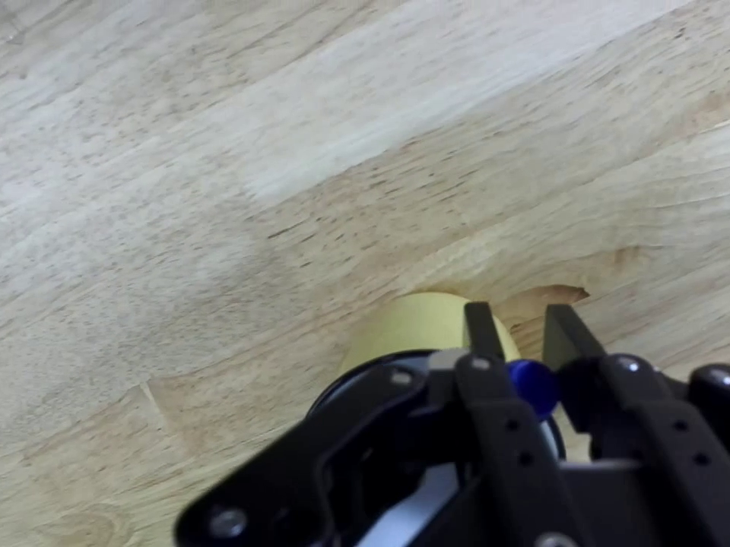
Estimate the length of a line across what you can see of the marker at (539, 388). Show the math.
True size: about 1.7 cm
Edge pixels: (516, 360), (555, 406)
Size in the image = sqrt((555 - 516)^2 + (406 - 360)^2) = 60 px
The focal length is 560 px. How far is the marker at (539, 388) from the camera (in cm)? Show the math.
Depth = focal length * true size / size in the image = 560 * 1.7 / 60 = 15.9 cm
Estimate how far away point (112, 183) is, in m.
0.259
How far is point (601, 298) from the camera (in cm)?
26.6
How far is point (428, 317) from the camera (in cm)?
24.9
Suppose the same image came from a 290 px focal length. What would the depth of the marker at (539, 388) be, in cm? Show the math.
Depth = focal length * true size / size in the image = 290 * 1.7 / 60 = 8.2 cm
